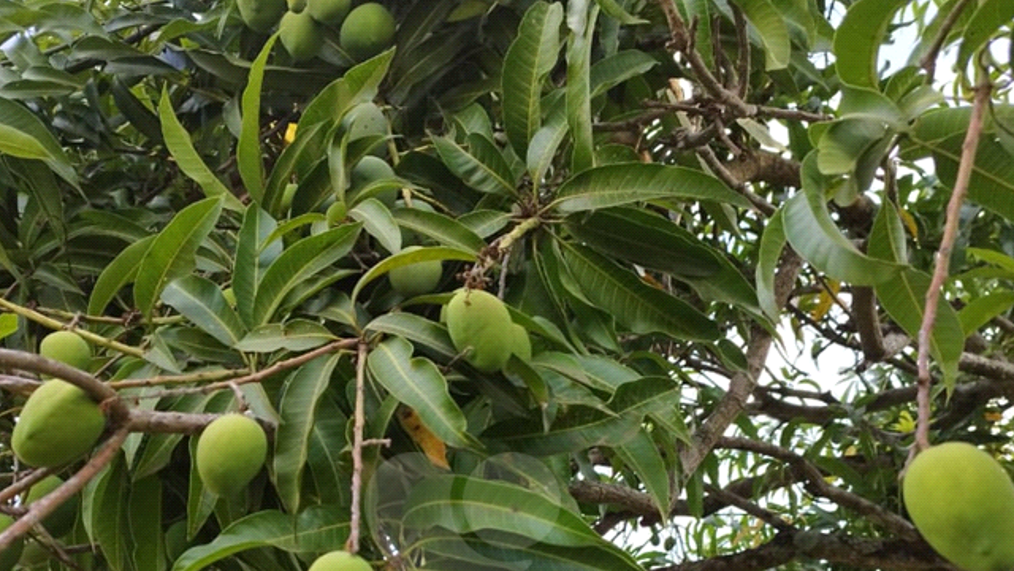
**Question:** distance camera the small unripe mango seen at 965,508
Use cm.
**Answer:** 81.6

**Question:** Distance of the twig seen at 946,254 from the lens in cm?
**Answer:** 76.2

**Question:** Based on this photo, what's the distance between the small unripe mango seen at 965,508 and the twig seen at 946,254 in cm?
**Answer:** 13.1

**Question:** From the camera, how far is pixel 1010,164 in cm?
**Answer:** 93.5

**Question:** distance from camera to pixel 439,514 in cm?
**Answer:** 101.3

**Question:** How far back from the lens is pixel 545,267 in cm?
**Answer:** 123.3

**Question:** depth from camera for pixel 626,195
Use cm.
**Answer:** 116.3

